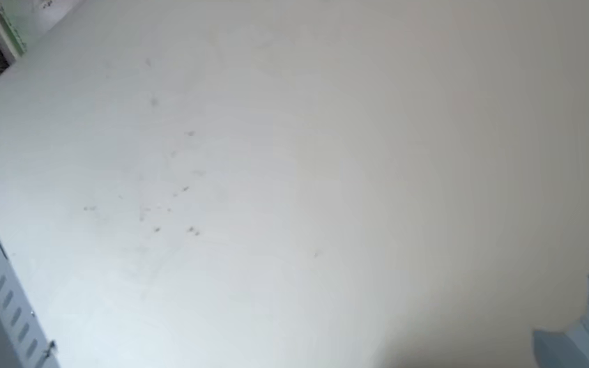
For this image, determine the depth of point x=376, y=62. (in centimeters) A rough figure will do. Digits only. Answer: 10
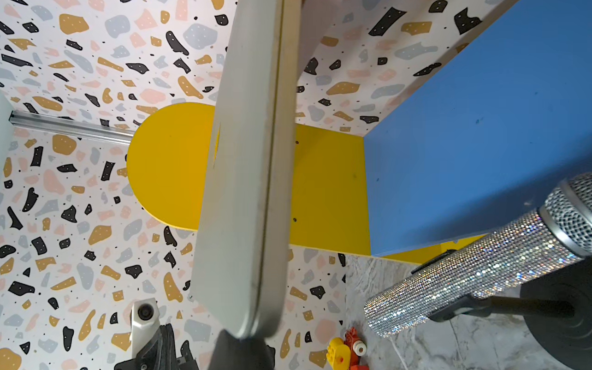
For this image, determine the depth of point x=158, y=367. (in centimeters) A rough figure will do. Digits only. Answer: 32
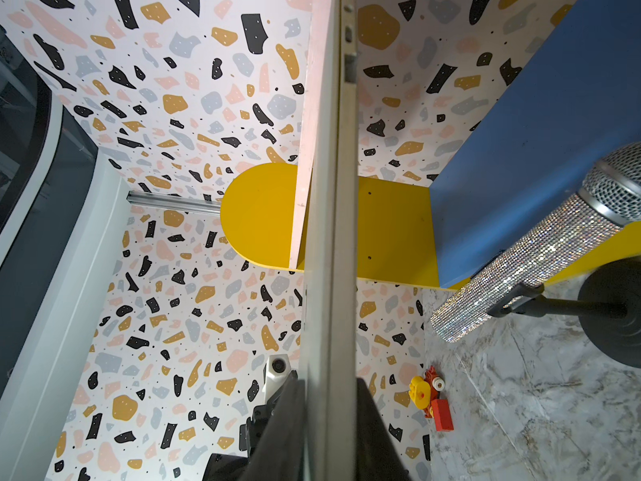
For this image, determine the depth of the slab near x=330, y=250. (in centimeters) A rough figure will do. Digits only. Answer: 7
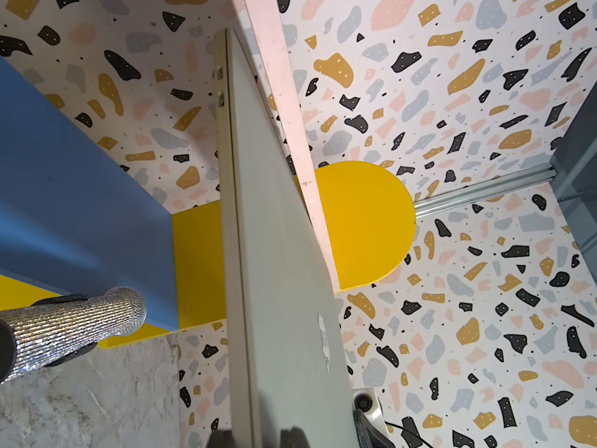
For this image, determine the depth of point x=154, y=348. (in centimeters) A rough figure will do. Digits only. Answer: 70
